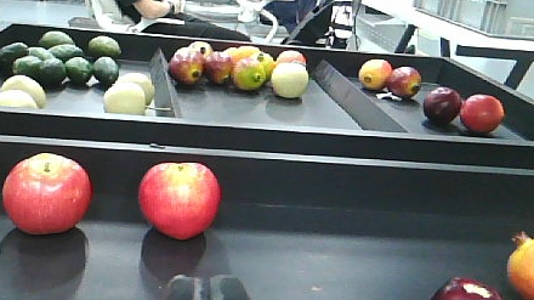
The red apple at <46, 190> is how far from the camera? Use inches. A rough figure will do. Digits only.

27

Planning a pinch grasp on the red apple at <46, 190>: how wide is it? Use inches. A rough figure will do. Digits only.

4

